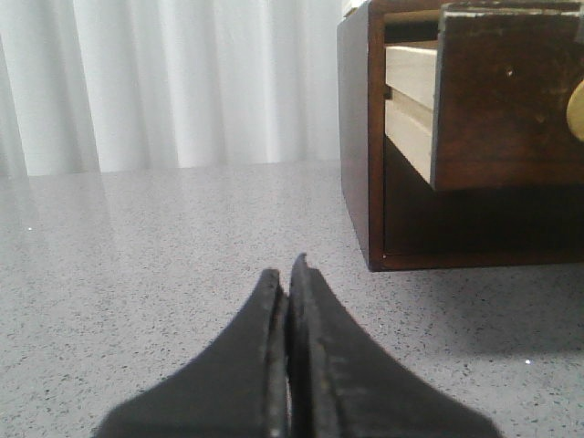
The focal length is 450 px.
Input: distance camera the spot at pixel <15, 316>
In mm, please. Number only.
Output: 340
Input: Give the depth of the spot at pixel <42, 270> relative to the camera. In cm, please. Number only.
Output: 41.7
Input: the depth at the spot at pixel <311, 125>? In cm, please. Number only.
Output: 77.8
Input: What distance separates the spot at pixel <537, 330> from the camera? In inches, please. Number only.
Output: 11.1
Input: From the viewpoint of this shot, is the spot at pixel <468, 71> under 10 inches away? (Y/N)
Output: Y.
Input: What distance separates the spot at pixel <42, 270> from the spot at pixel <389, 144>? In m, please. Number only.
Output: 0.332
